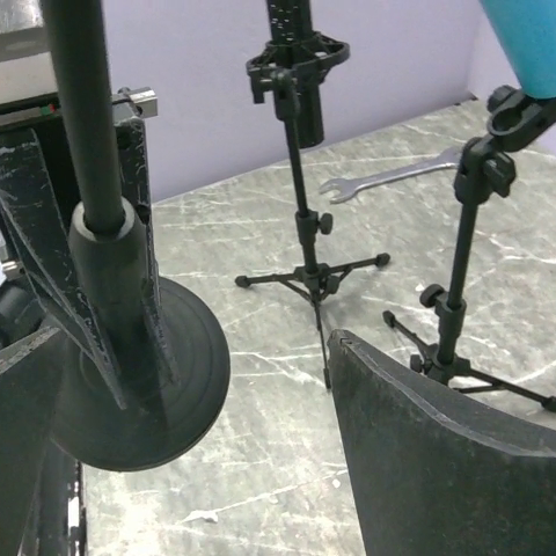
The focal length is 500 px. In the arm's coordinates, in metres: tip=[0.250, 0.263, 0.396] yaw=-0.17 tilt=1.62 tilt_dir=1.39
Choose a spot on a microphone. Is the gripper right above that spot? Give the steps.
Microphone: at (550, 78)
Spot straight below the gripper: below the picture
Gap right in the picture: about 0.177 m
Gap up in the picture: about 0.162 m
Picture right, in the arm's axes = (cos(yaw), sin(yaw)) = (cos(-0.17), sin(-0.17)) = (0.986, -0.169)
Picture up, in the arm's axes = (-sin(yaw), cos(yaw)) = (0.169, 0.986)
Move = gap right * picture right + gap up * picture up = 0.177 * (0.986, -0.169) + 0.162 * (0.169, 0.986) = (0.202, 0.130) m
Target = tip + move = (0.250, 0.263) + (0.202, 0.130) = (0.452, 0.393) m
Distance to move = sqrt(0.202^2 + 0.130^2) = 0.240 m
Lined up (within 0.02 m)? 0.240 >= 0.02, so no
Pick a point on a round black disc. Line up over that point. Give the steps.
Round black disc: at (131, 439)
Spot straight below the gripper: below the picture
Gap right in the picture: about -0.059 m
Gap up in the picture: about 0.021 m
Picture right, in the arm's axes = (cos(yaw), sin(yaw)) = (cos(-0.17), sin(-0.17)) = (0.986, -0.169)
Picture up, in the arm's axes = (-sin(yaw), cos(yaw)) = (0.169, 0.986)
Move = gap right * picture right + gap up * picture up = -0.059 * (0.986, -0.169) + 0.021 * (0.169, 0.986) = (-0.055, 0.031) m
Target = tip + move = (0.250, 0.263) + (-0.055, 0.031) = (0.195, 0.294) m
Distance to move = sqrt((-0.055)^2 + 0.031^2) = 0.063 m
Lined up before the move (within 0.02 m)? 0.063 >= 0.02, so no
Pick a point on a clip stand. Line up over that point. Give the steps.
Clip stand: at (524, 116)
Spot straight below the gripper: below the picture
Gap right in the picture: about 0.170 m
Gap up in the picture: about 0.167 m
Picture right, in the arm's axes = (cos(yaw), sin(yaw)) = (cos(-0.17), sin(-0.17)) = (0.986, -0.169)
Picture up, in the arm's axes = (-sin(yaw), cos(yaw)) = (0.169, 0.986)
Move = gap right * picture right + gap up * picture up = 0.170 * (0.986, -0.169) + 0.167 * (0.169, 0.986) = (0.196, 0.136) m
Target = tip + move = (0.250, 0.263) + (0.196, 0.136) = (0.446, 0.399) m
Distance to move = sqrt(0.196^2 + 0.136^2) = 0.239 m
Lined up before the move (within 0.02 m)? 0.239 >= 0.02, so no
